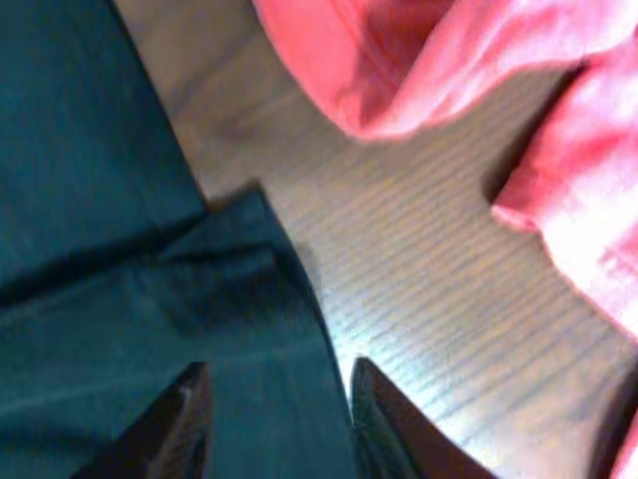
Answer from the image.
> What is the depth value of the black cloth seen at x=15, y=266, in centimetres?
14.8
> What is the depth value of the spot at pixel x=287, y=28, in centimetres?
13.8
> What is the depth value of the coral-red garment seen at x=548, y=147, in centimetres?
16.3
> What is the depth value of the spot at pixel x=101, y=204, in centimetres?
14.9
